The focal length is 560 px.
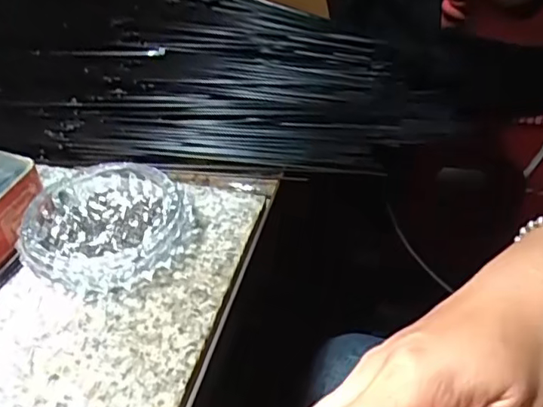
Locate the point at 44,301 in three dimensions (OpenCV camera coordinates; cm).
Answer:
(-16.1, 6.9, 39.9)

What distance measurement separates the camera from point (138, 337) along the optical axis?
372 mm

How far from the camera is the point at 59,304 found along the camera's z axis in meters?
0.396

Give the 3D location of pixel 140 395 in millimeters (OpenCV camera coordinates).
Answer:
(-79, 115, 339)

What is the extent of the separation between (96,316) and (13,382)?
0.064 m

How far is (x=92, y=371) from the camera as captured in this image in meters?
0.354

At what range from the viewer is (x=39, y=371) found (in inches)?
13.98

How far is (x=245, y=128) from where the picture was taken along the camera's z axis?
57.1 centimetres

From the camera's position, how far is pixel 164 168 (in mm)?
542

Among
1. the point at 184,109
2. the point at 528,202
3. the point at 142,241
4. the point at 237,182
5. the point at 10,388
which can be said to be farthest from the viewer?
the point at 528,202

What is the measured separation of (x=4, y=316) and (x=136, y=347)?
10.1 centimetres

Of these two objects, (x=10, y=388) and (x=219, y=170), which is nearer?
(x=10, y=388)

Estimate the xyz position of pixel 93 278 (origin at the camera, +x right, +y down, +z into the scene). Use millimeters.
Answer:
(-123, 52, 392)

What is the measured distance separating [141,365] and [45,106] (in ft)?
1.146

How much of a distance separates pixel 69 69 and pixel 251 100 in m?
0.221

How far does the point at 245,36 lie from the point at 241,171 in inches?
8.64

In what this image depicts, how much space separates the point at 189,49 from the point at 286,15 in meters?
0.137

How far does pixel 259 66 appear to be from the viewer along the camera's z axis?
0.634 m

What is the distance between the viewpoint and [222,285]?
0.404 meters

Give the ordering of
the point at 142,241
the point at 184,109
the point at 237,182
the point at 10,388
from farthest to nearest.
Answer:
the point at 184,109
the point at 237,182
the point at 142,241
the point at 10,388

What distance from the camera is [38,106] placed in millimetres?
594

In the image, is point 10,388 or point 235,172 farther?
point 235,172
